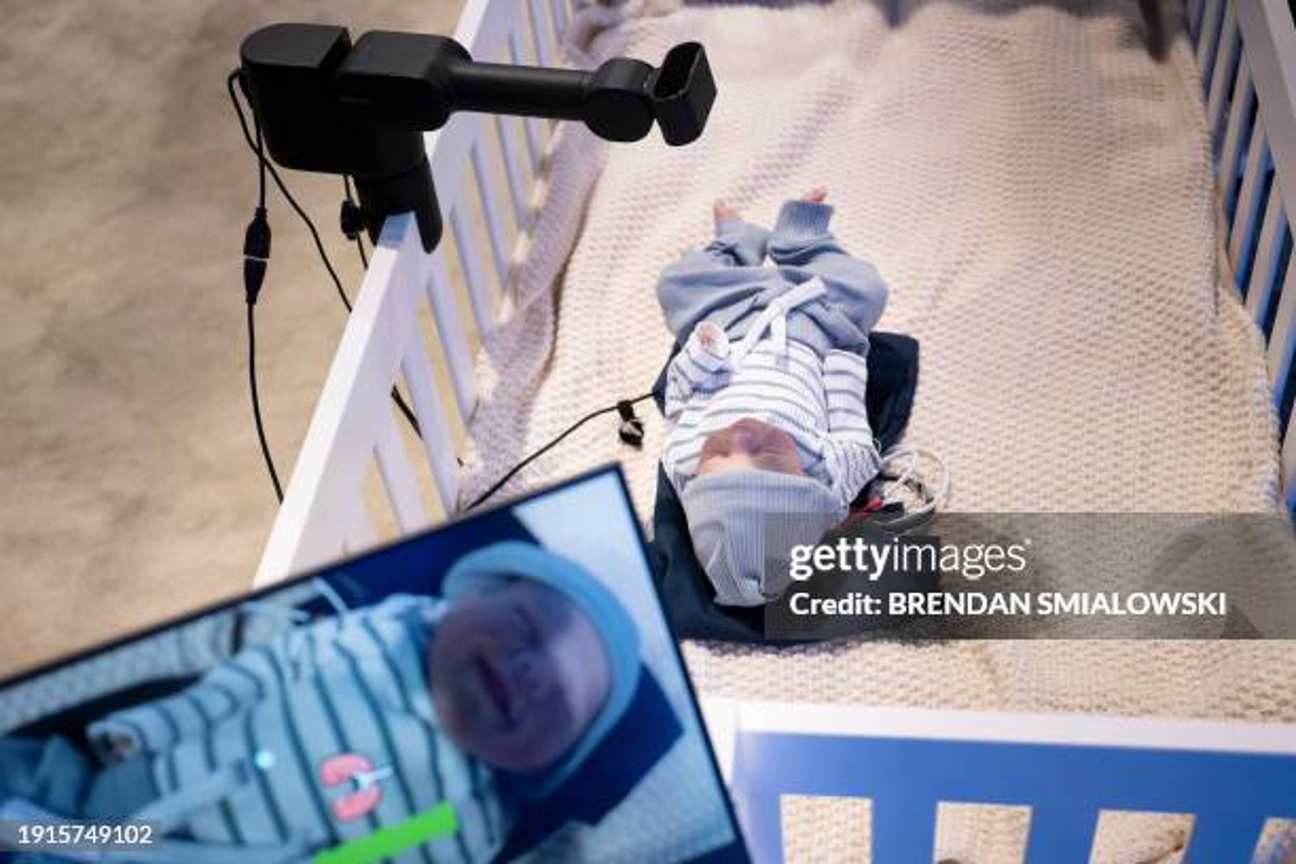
the baby doll at (767, 392) span across:
0.2 meters
the black camera arm at (426, 92) real-world length:
0.4 meters
camera depth of the black camera arm at (426, 92):
2.0 meters
